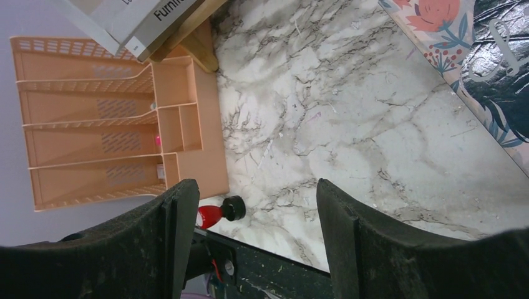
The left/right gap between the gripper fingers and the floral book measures 121 mm right.
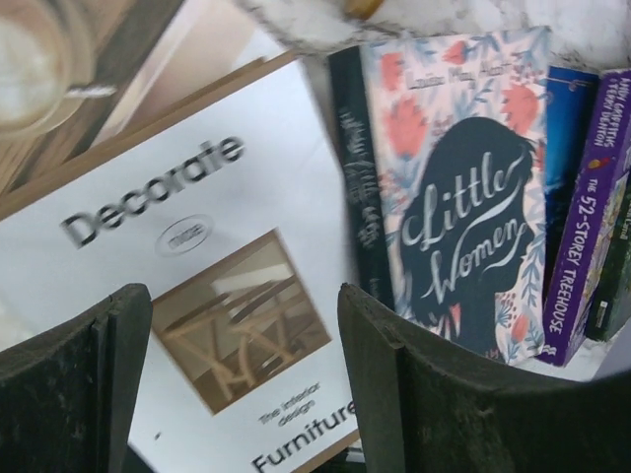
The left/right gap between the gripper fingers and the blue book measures 207 mm right.
